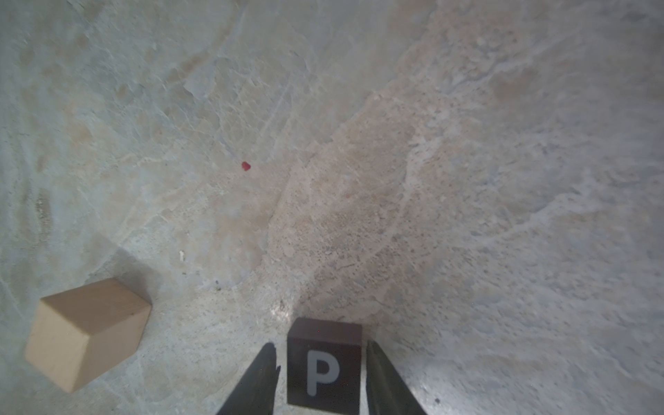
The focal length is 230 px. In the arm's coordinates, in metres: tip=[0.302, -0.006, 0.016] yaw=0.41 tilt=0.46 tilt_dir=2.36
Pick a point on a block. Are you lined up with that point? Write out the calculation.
Block: pixel (323, 344)
Going straight down, the gripper lands at: (323, 349)
Error right in the picture ≈ 0.003 m
Error up in the picture ≈ 0.009 m
Picture right, in the arm's axes = (cos(yaw), sin(yaw)) = (cos(0.41), sin(0.41)) = (0.917, 0.399)
Picture up, in the arm's axes = (-sin(yaw), cos(yaw)) = (-0.399, 0.917)
Move = error right × picture right + error up × picture up = 0.003 × (0.917, 0.399) + 0.009 × (-0.399, 0.917) = (-0.001, 0.009) m
New position = tip + move = (0.302, -0.006) + (-0.001, 0.009) = (0.301, 0.003) m
Distance to move = √((-0.001)² + 0.009²) = 0.009 m
Lined up (within 0.02 m)? 0.009 < 0.02, so yes
